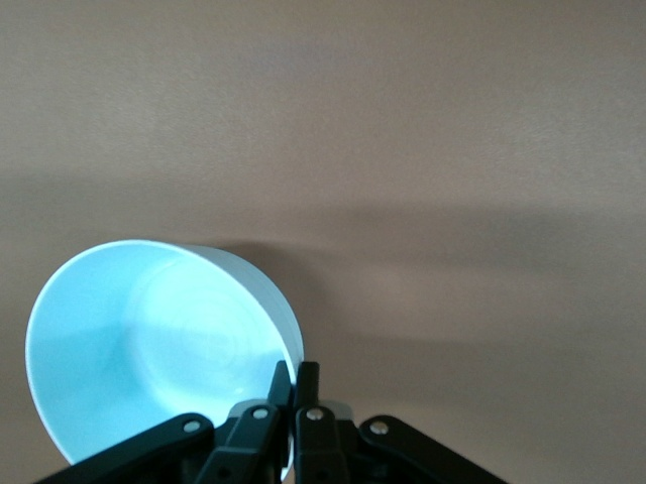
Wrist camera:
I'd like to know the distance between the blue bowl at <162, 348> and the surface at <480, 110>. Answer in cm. 19.3
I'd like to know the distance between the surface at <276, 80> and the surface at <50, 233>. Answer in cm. 14.1
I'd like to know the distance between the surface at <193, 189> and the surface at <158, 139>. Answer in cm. 2.9
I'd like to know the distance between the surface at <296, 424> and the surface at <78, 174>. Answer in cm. 16.7
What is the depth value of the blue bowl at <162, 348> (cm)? 19.3
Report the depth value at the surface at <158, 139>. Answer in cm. 19.1
